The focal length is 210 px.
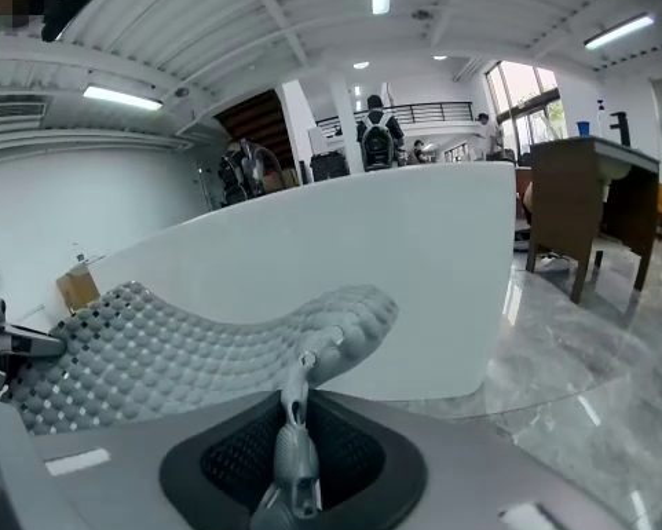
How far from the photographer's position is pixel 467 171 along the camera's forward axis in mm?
316

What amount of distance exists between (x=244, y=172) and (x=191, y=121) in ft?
6.28

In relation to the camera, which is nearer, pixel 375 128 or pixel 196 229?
pixel 196 229

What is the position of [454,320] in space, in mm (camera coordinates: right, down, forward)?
(259, 108, 399)

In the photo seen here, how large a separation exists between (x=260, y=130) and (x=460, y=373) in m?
4.76

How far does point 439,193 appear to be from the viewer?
13.01 inches

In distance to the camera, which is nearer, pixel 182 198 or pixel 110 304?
pixel 110 304

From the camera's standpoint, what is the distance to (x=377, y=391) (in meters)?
0.48

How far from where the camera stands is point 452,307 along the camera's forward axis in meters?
0.39

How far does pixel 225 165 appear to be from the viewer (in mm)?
2305

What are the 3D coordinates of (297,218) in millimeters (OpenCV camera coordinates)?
(-58, -85, 368)

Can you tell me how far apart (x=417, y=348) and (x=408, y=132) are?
8980mm

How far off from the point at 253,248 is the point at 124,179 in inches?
161.08

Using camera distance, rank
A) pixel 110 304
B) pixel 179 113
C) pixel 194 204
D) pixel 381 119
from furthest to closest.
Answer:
pixel 194 204 → pixel 179 113 → pixel 381 119 → pixel 110 304

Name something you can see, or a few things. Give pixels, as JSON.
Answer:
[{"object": "mat", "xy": [187, 333]}]

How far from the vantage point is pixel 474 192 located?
32.2 cm

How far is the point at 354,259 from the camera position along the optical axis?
0.38 metres

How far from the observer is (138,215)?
266.6 cm
